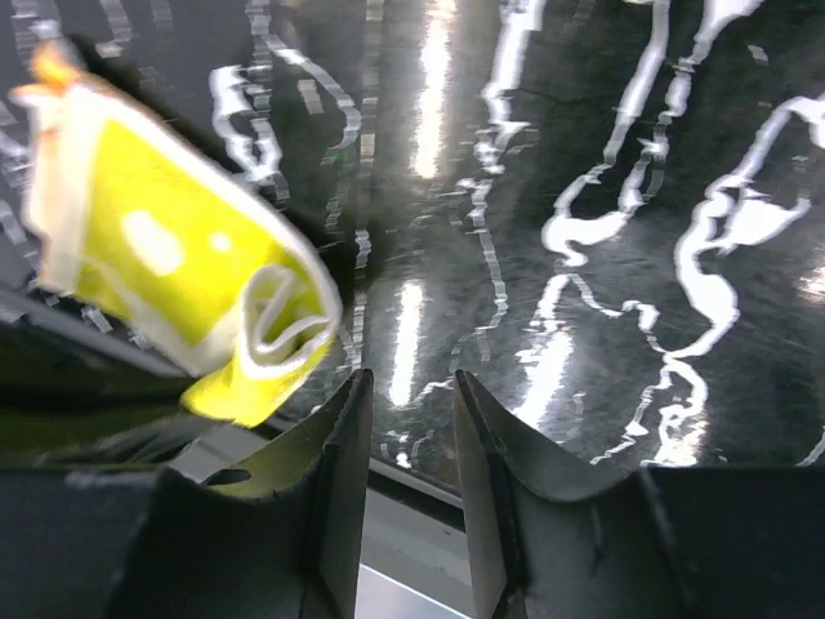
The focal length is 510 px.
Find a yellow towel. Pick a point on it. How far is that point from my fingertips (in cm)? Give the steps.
Where the fingertips would meet: pixel (411, 381), depth ≈ 14.9 cm
Yellow towel: pixel (150, 232), depth ≈ 23.5 cm
Forward = object depth − fingertip depth = 23.5 − 14.9 = 8.6 cm
Right of the fingertips ≈ -12.4 cm
Down from the fingertips ≈ -5.8 cm
Straight-line distance = √(forward² + right² + down²) = √(8.6² + (-12.4)² + (-5.8)²) = 16.2 cm
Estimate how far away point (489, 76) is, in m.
0.144
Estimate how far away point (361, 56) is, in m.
0.155
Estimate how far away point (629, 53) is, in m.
0.126
